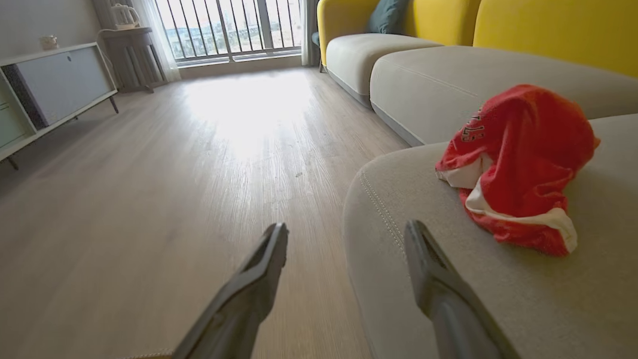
**Question:** The point at (x=298, y=54) nearer to the lens than the point at (x=329, y=5)?
1) No
2) Yes
**Answer:** 1

**Question:** How far is the point at (x=158, y=319) from me, looking through this camera?
1) 0.49 metres
2) 0.34 metres
3) 0.23 metres
4) 0.70 metres
**Answer:** 4

**Question:** What depth does the camera see the point at (x=85, y=189) at?
1) 1.34 metres
2) 1.95 metres
**Answer:** 1

**Question:** Find the depth of the point at (x=341, y=84).
1) 2.29 metres
2) 0.73 metres
3) 1.07 metres
4) 1.56 metres
**Answer:** 1

**Question:** The point at (x=558, y=231) and the point at (x=278, y=20): which one is nearer to the camera?
1) the point at (x=278, y=20)
2) the point at (x=558, y=231)
**Answer:** 2

**Question:** If I drew a straight line from the point at (x=85, y=189) to the point at (x=158, y=319), how long would it be?
1) 0.94 metres
2) 0.50 metres
3) 1.79 metres
4) 3.38 metres
**Answer:** 1

